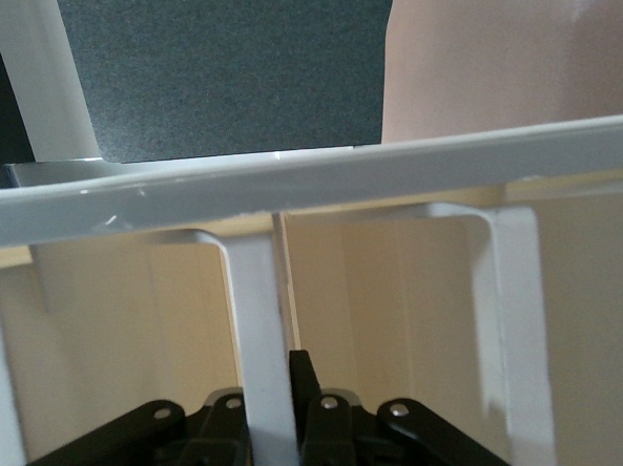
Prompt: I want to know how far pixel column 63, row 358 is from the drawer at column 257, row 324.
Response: 6.2 centimeters

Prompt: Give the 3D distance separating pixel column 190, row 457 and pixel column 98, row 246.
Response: 7.5 centimeters

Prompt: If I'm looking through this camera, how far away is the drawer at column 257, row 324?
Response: 10.3 centimeters

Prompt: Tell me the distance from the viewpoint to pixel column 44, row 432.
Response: 10.6 centimeters

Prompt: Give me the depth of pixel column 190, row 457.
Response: 8.9 centimeters

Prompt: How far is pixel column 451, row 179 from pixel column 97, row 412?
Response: 13.1 centimeters

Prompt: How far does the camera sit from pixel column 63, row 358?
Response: 11.8 centimeters

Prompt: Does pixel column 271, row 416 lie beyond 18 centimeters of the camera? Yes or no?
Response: no

